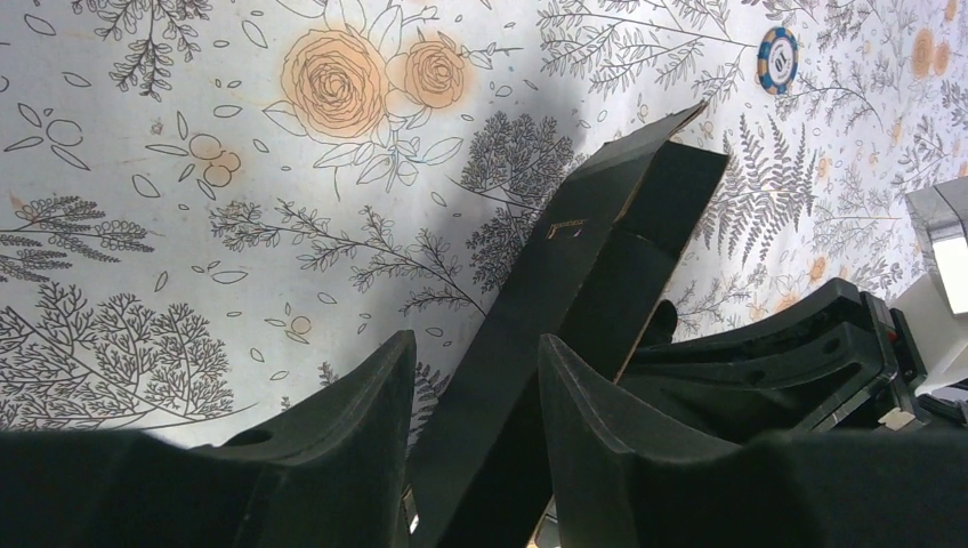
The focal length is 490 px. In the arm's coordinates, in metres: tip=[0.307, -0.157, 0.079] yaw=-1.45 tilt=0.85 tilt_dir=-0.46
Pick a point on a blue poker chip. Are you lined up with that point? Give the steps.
Blue poker chip: pixel (777, 54)
Spot straight below the gripper: (391, 295)
Error right in the image ≈ 0.259 m
Error up in the image ≈ 0.130 m
Image right, in the arm's axes = (cos(yaw), sin(yaw)) = (cos(-1.45), sin(-1.45)) = (0.121, -0.993)
Image up, in the arm's axes = (-sin(yaw), cos(yaw)) = (0.993, 0.121)
Move = error right · image right + error up · image up = 0.259 · (0.121, -0.993) + 0.130 · (0.993, 0.121) = (0.160, -0.241) m
Target = tip + move = (0.307, -0.157) + (0.160, -0.241) = (0.467, -0.398) m
Distance to move = √(0.160² + (-0.241)²) = 0.289 m
Lined up (within 0.02 m)? 0.289 ≥ 0.02, so no
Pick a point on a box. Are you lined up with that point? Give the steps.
Box: pixel (596, 263)
Spot straight below the gripper: (391, 295)
Error right in the image ≈ 0.054 m
Error up in the image ≈ 0.019 m
Image right, in the arm's axes = (cos(yaw), sin(yaw)) = (cos(-1.45), sin(-1.45)) = (0.121, -0.993)
Image up, in the arm's axes = (-sin(yaw), cos(yaw)) = (0.993, 0.121)
Move = error right · image right + error up · image up = 0.054 · (0.121, -0.993) + 0.019 · (0.993, 0.121) = (0.025, -0.051) m
Target = tip + move = (0.307, -0.157) + (0.025, -0.051) = (0.332, -0.208) m
Distance to move = √(0.025² + (-0.051)²) = 0.057 m
Lined up (within 0.02 m)? 0.057 ≥ 0.02, so no
